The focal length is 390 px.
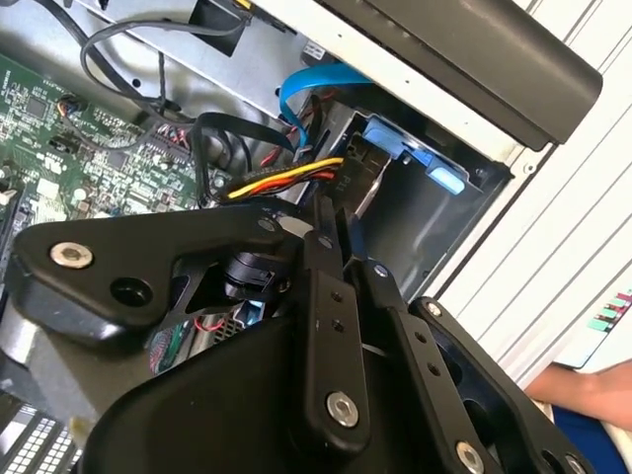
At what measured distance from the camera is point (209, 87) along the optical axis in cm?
27.8

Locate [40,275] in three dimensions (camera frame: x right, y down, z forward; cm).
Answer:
(-4.5, 0.6, 6.3)

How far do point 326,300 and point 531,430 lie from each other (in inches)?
2.00

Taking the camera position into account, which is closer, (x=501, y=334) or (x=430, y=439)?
(x=430, y=439)

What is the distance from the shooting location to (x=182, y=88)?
27.6 cm

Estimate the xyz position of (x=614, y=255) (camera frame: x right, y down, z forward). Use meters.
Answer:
(0.293, 0.018, 0.378)

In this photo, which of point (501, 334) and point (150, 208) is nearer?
point (150, 208)

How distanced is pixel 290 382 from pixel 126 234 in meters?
0.045

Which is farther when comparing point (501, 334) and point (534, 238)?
point (501, 334)

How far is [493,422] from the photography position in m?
0.088

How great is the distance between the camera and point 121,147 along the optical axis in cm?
27.8

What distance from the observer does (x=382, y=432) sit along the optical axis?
0.071 meters

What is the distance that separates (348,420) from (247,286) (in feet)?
0.176

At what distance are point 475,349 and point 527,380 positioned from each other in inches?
16.12

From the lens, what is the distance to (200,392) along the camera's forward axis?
63 mm

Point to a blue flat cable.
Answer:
(297, 89)

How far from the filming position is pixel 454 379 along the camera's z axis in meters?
0.102

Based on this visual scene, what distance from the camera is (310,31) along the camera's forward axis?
5.07 inches
